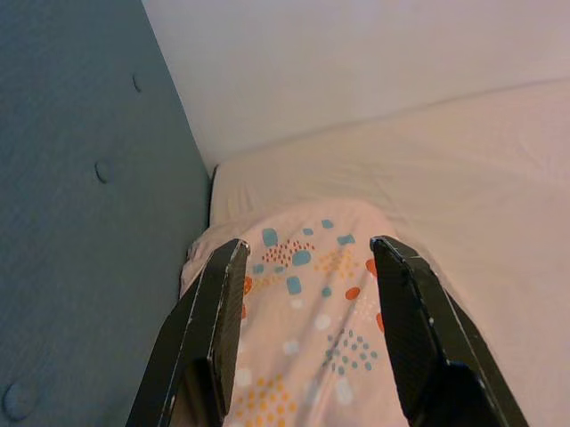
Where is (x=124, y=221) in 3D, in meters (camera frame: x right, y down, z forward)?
(-0.167, 0.008, 0.369)

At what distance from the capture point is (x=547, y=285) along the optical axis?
521 mm

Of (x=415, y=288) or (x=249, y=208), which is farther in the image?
(x=249, y=208)

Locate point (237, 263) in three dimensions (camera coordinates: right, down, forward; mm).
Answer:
(-14, 14, 98)

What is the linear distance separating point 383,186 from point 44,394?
640mm

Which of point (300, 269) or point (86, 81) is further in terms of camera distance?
point (300, 269)

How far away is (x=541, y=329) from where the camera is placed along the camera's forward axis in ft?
1.58

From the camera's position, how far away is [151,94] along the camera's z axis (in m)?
0.55

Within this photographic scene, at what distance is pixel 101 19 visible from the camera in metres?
0.42

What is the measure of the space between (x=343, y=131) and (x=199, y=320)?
2.749 feet

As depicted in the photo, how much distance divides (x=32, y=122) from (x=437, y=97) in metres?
0.85

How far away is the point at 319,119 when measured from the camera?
0.86m

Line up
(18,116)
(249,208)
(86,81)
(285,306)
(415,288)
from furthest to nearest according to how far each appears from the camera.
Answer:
(249,208) > (285,306) > (86,81) > (18,116) > (415,288)

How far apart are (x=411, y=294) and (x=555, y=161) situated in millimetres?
805

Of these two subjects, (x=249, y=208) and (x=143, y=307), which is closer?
(x=143, y=307)

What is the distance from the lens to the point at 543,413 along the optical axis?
16.57 inches

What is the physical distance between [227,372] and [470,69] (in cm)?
96.4

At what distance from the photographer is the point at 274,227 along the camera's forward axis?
0.53 metres

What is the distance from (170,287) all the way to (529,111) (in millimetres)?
843

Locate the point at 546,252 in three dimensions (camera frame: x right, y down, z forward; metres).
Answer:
(0.394, 0.060, 0.557)

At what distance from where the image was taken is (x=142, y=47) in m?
0.56

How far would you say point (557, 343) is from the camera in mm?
465

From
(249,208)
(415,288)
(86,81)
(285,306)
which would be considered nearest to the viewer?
(415,288)
